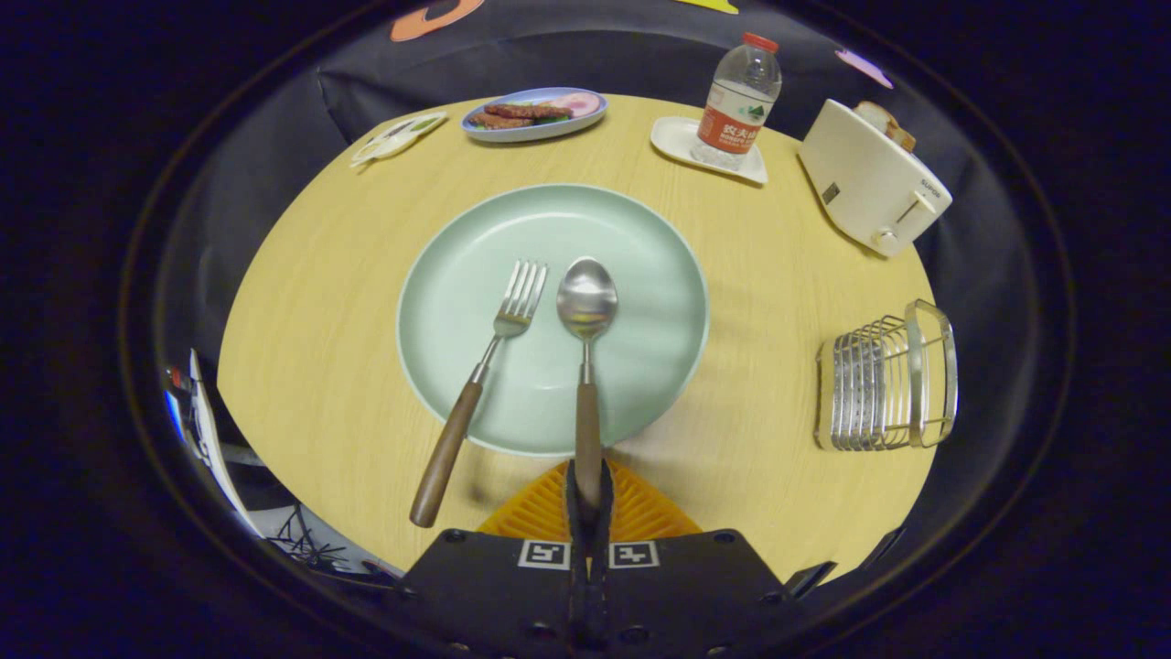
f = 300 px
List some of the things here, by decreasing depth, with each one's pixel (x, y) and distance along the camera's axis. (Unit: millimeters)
small white dish: [675, 136]; 281 mm
fork with wooden handle: [524, 287]; 199 mm
light green plate: [450, 298]; 195 mm

